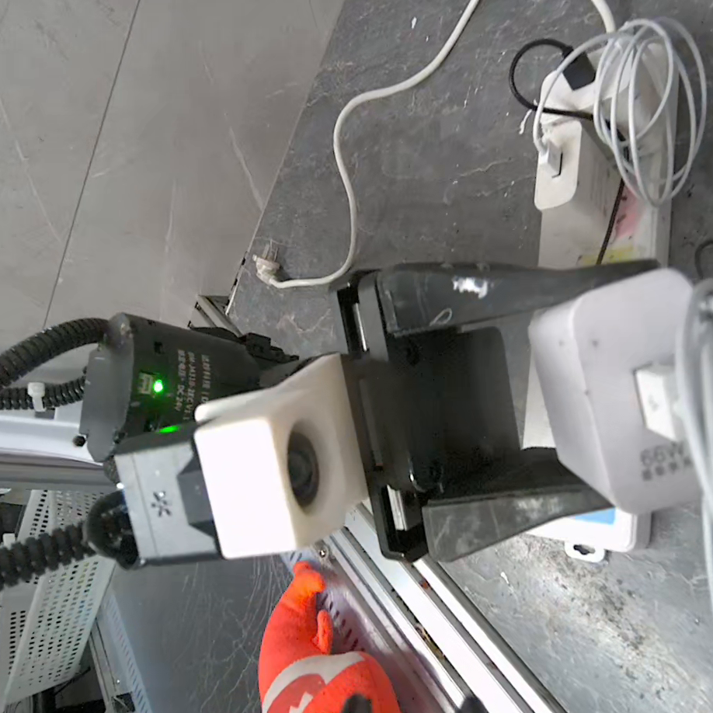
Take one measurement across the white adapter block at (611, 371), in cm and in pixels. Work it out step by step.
True size ~ 4.8 cm
Edge pixels: (609, 284), (616, 505)
Size in pixels = sqrt((616 - 609)**2 + (505 - 284)**2) = 221 px
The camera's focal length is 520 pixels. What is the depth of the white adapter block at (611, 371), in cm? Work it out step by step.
Depth = focal length * true size / size in pixels = 520 * 4.8 / 221 = 11.3 cm
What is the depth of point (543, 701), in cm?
35.3
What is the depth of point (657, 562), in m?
0.32
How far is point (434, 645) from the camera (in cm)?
42.0
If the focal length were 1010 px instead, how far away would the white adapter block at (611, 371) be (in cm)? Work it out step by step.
Depth = focal length * true size / size in pixels = 1010 * 4.8 / 221 = 21.9 cm
